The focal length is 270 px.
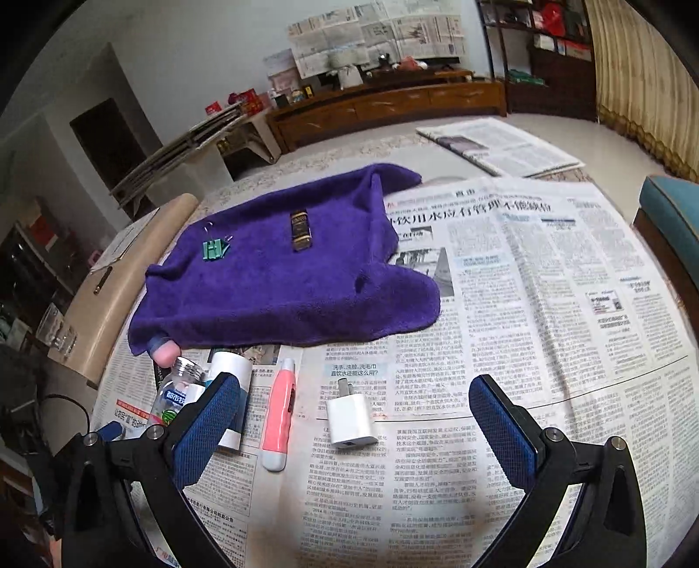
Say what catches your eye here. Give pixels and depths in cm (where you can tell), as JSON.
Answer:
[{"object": "white charger plug", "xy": [350, 420], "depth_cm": 14.7}, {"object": "green binder clip", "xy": [214, 249], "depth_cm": 34.3}, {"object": "pink pen", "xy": [278, 415], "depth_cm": 17.5}, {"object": "dark lighter", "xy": [300, 230], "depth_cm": 30.4}, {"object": "teal seat", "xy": [673, 210]}, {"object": "purple towel", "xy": [284, 280], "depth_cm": 27.1}]

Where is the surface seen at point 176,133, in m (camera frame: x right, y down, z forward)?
(-1.919, -1.775, 2.016)

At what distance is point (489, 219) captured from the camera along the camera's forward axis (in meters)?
0.246

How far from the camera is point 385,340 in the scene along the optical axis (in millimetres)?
202

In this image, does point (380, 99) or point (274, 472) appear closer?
point (274, 472)

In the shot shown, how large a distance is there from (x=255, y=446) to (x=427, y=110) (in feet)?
7.057

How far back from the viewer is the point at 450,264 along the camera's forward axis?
0.756 ft

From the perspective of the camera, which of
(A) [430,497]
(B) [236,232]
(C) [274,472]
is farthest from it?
(B) [236,232]

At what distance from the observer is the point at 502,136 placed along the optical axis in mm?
373

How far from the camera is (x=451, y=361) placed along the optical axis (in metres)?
0.177

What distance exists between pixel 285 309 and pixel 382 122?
203.2cm

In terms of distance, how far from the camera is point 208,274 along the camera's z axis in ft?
1.074

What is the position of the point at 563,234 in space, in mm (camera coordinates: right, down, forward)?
(215, -66, 210)

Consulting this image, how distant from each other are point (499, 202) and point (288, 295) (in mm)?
246

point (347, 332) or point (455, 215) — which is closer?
point (347, 332)

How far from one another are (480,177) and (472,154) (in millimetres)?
77

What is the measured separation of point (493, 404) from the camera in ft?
0.275

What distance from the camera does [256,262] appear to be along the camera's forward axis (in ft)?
1.006
